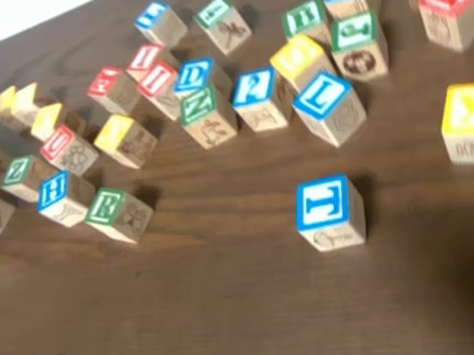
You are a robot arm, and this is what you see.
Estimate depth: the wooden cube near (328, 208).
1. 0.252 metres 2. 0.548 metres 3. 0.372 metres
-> 1
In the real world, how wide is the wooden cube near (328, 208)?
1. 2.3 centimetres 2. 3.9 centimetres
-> 2
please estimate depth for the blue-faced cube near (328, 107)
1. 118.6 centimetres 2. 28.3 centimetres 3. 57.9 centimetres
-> 2
